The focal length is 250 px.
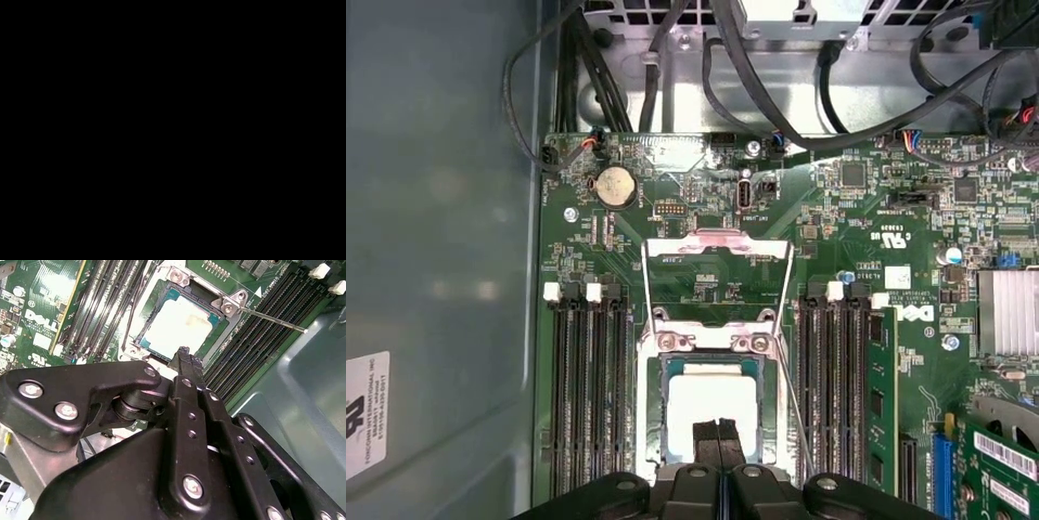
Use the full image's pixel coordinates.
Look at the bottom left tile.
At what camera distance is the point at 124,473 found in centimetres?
6.5

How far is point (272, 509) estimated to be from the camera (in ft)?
0.223

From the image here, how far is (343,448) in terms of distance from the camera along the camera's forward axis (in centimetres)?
14.3

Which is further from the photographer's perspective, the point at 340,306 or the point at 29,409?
the point at 340,306

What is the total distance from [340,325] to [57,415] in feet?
0.661

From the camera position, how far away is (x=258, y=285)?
18.5 cm

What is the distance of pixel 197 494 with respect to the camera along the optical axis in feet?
0.202

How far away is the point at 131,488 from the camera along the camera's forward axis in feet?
0.204

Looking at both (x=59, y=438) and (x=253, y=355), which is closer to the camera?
(x=59, y=438)

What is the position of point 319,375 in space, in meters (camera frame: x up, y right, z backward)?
(0.010, 0.105, -0.180)

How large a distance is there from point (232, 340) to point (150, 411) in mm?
125

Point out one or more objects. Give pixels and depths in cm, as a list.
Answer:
- thin lever (274, 320): 15.1 cm

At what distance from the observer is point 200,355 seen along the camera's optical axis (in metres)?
0.216

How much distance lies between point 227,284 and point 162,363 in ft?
0.266

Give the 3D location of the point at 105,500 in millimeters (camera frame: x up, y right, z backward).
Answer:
(-25, -15, -56)

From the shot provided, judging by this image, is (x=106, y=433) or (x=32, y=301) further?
(x=106, y=433)

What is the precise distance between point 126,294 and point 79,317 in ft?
0.137

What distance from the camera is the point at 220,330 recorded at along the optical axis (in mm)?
204
